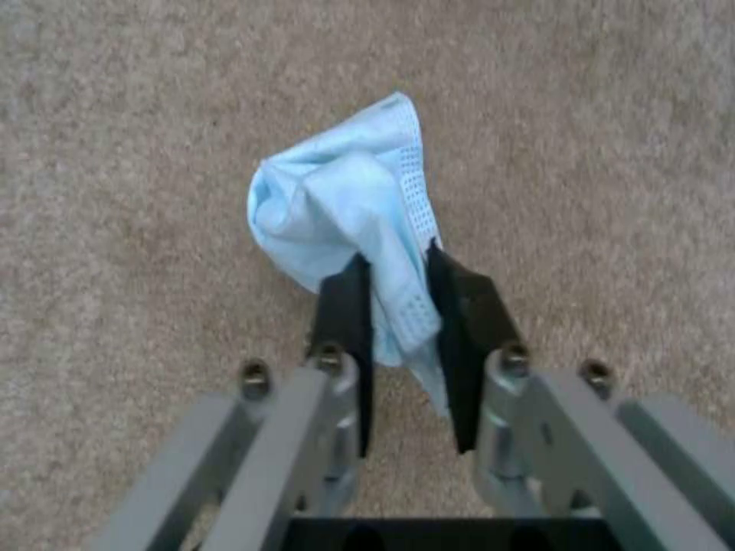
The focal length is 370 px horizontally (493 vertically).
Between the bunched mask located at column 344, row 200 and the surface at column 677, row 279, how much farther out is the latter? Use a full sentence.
The distance from the camera to the surface at column 677, row 279 exceeds that to the bunched mask located at column 344, row 200 by 2.1 inches.
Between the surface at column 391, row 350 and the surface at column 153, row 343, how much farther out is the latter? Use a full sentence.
The distance from the camera to the surface at column 153, row 343 exceeds that to the surface at column 391, row 350 by 0.9 inches.
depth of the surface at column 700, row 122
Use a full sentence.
The surface at column 700, row 122 lies at roughly 7.0 inches from the camera.
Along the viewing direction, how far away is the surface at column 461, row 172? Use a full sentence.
The z-distance from the camera to the surface at column 461, row 172 is 6.5 inches.
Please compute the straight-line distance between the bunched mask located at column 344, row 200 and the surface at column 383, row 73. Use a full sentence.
The straight-line distance between the bunched mask located at column 344, row 200 and the surface at column 383, row 73 is 2.7 inches.
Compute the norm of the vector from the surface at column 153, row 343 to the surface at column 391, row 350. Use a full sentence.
The direct distance between the surface at column 153, row 343 and the surface at column 391, row 350 works out to 3.8 inches.
